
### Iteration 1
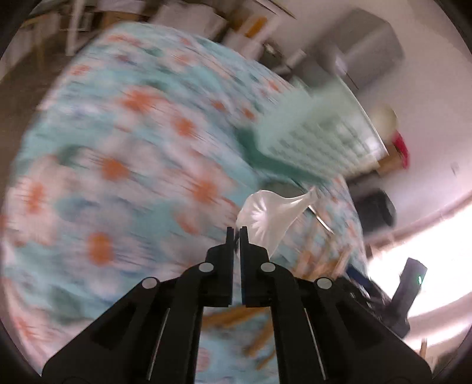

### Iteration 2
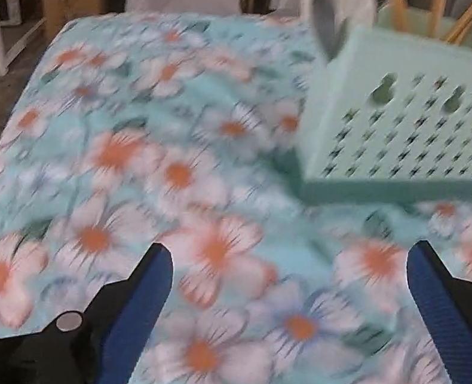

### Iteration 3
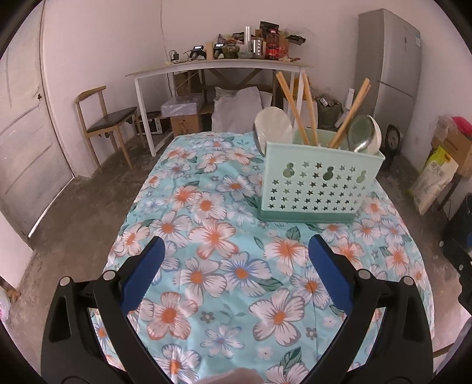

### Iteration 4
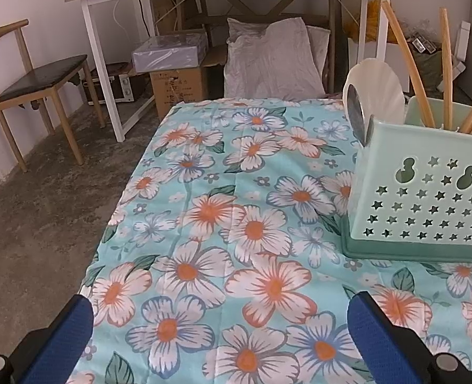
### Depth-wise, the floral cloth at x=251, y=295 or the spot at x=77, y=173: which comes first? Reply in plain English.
From the camera's viewpoint, the closer of the floral cloth at x=251, y=295 and the spot at x=77, y=173 is the floral cloth at x=251, y=295.

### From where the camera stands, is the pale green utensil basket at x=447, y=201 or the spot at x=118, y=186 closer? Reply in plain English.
For the pale green utensil basket at x=447, y=201 versus the spot at x=118, y=186, closer to the camera is the pale green utensil basket at x=447, y=201.

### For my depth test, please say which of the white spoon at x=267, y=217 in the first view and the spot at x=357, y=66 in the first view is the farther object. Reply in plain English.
Of the white spoon at x=267, y=217 in the first view and the spot at x=357, y=66 in the first view, the one with the larger depth is the spot at x=357, y=66 in the first view.

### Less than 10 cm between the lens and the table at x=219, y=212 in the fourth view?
no

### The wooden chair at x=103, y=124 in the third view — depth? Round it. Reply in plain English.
The distance from the camera to the wooden chair at x=103, y=124 in the third view is 104 cm.

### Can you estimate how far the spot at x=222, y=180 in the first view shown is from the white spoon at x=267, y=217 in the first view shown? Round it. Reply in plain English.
Going straight from the white spoon at x=267, y=217 in the first view shown to the spot at x=222, y=180 in the first view shown covers 6 cm.

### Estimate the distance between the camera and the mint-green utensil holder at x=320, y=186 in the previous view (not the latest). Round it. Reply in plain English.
The camera sees the mint-green utensil holder at x=320, y=186 in the previous view (not the latest) at a depth of 25 cm.

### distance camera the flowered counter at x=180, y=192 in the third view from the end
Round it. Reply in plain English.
The z-distance from the camera to the flowered counter at x=180, y=192 in the third view from the end is 24 cm.

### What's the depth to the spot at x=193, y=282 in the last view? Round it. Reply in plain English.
The distance between the lens and the spot at x=193, y=282 in the last view is 26 cm.

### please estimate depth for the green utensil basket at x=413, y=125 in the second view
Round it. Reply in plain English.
Relative to the camera, the green utensil basket at x=413, y=125 in the second view sits at a depth of 23 cm.

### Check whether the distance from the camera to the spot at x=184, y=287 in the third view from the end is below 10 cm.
no

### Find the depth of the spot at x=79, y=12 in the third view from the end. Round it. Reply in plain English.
Measured from the camera, the spot at x=79, y=12 in the third view from the end is 114 cm away.

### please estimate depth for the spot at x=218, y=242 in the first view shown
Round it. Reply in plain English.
The spot at x=218, y=242 in the first view shown has a depth from the camera of 14 cm.

